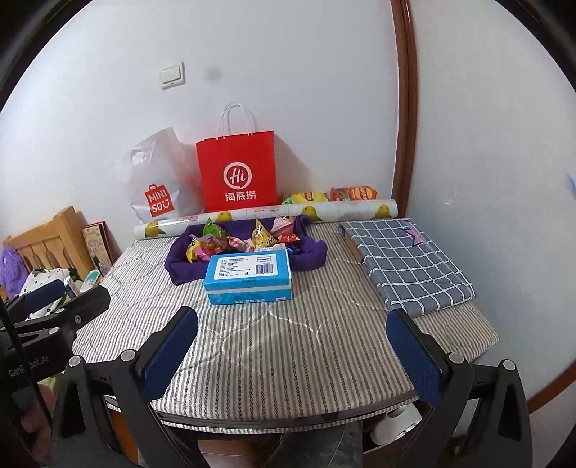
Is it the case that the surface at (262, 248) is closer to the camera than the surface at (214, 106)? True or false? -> True
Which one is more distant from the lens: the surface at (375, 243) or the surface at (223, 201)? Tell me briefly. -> Farther: the surface at (223, 201)
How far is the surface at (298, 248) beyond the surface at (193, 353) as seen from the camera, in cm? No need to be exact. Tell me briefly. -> The gap is 22cm.
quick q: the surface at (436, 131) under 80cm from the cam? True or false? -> True
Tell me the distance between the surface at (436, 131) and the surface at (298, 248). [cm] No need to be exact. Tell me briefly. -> That's roughly 57cm.
